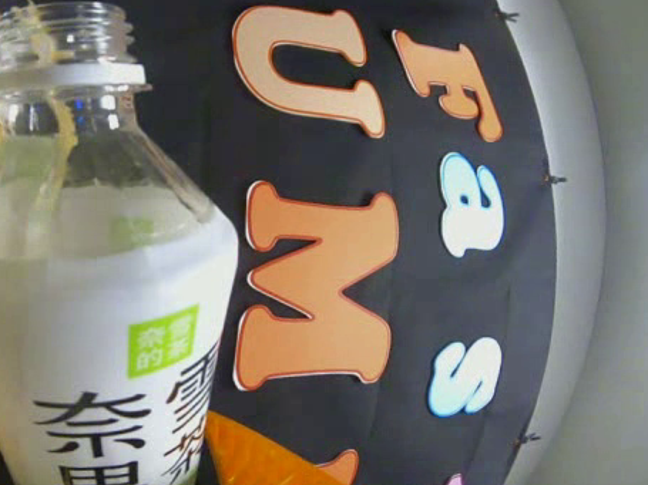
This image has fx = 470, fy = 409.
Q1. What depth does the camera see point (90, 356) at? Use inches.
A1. 2.5 inches

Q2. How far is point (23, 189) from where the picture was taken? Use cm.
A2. 6.1 centimetres

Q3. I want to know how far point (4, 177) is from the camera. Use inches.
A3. 2.4 inches

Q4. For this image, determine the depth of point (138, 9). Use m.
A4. 0.660 metres

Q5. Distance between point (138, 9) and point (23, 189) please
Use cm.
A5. 78.5 centimetres

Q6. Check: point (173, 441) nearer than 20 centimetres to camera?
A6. Yes

